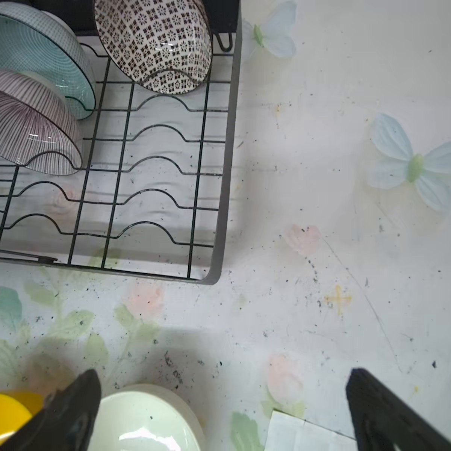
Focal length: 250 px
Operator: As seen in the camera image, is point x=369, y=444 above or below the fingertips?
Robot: Below
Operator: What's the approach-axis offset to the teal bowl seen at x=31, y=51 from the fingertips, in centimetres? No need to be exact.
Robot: About 27 centimetres
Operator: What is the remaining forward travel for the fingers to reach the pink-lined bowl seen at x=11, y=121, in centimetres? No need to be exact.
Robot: About 24 centimetres
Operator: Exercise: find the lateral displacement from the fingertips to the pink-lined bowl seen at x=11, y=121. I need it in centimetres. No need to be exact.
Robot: 23 centimetres to the left
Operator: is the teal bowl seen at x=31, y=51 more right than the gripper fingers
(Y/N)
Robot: N
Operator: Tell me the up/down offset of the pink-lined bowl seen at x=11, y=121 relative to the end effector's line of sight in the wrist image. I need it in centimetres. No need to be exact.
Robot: 7 centimetres up
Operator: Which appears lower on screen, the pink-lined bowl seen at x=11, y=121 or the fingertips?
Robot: The fingertips
